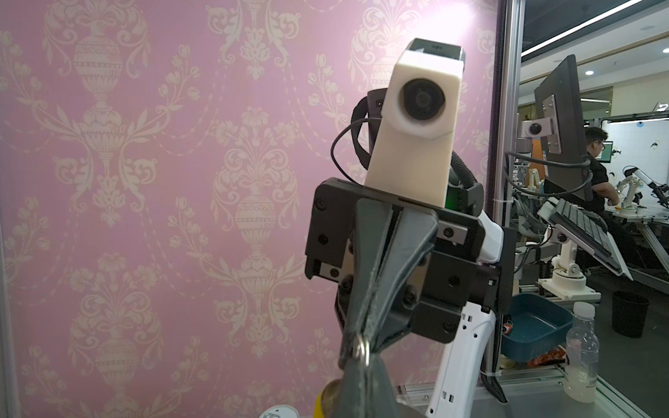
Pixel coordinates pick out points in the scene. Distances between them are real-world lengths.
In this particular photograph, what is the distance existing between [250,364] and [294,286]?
7.44 inches

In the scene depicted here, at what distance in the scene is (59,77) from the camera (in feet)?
2.050

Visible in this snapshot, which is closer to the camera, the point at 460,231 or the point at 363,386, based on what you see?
the point at 363,386

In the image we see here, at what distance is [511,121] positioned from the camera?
0.645m

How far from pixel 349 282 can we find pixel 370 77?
1.843ft

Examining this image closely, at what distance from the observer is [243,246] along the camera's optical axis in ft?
2.277

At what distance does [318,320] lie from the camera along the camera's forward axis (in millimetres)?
729

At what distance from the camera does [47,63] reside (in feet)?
2.036

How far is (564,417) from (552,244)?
35.7 cm

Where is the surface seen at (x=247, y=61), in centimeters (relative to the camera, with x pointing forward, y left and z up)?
(63.6, 17.0, 27.6)

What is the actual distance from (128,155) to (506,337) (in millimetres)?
916

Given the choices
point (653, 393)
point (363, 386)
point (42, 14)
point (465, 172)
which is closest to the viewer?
point (363, 386)

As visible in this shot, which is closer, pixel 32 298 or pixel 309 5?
pixel 309 5

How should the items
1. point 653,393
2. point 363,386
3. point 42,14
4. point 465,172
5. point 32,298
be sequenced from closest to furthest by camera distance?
point 363,386 → point 465,172 → point 42,14 → point 32,298 → point 653,393

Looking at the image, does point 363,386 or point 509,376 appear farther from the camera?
point 509,376

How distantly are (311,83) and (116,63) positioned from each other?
36.1 centimetres

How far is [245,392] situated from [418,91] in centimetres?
77.5

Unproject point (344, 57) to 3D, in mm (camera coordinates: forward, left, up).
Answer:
(641, -22, 295)

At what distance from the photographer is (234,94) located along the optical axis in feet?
2.115

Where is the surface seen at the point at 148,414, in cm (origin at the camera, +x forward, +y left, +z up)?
(73.8, 38.9, -40.5)

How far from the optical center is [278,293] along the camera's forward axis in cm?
71.4

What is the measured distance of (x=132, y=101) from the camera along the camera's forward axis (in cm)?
63.8

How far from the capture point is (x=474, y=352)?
1.451ft
